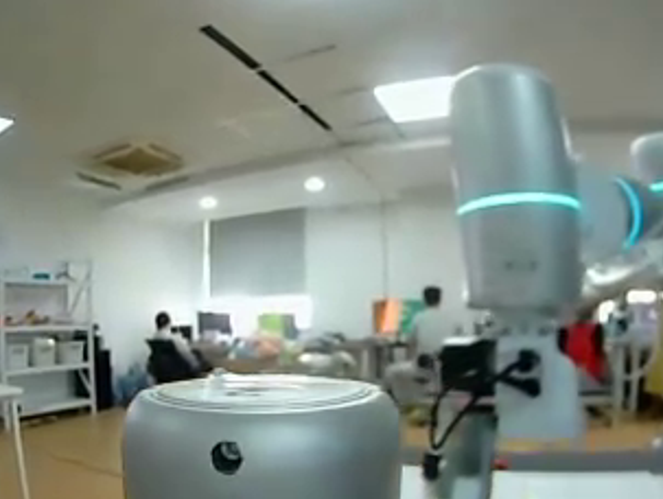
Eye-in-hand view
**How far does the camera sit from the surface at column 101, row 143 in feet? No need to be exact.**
Along the camera's viewing axis, the surface at column 101, row 143 is 12 feet out.

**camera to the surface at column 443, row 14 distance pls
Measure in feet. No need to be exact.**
Measured from the camera, the surface at column 443, row 14 is 8 feet away.

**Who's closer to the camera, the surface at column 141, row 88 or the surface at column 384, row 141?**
The nearer to the camera, of the surface at column 141, row 88 and the surface at column 384, row 141, is the surface at column 141, row 88.

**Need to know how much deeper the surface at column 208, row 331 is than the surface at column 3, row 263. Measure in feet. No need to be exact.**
The depth gap between the surface at column 3, row 263 and the farther surface at column 208, row 331 is 5 feet.

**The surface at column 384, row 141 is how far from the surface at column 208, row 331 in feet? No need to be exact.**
Measured point to point, the surface at column 208, row 331 and the surface at column 384, row 141 are 11 feet apart.

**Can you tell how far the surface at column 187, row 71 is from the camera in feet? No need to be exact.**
Relative to the camera, the surface at column 187, row 71 sits at a depth of 9 feet.

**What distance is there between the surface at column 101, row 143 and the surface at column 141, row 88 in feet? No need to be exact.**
The segment joining the surface at column 101, row 143 and the surface at column 141, row 88 has a length of 4 feet.

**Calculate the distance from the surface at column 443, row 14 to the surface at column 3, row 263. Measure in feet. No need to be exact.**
Taking depth into account, the surface at column 443, row 14 and the surface at column 3, row 263 are 15 feet apart.

